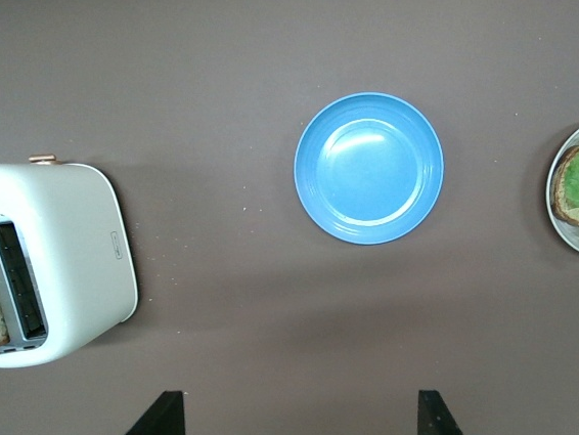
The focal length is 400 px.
Operator: Who's farther from the camera here, the blue plate or the toaster?
Robot: the blue plate
Operator: how wide the blue plate is?
Robot: 7.8 inches
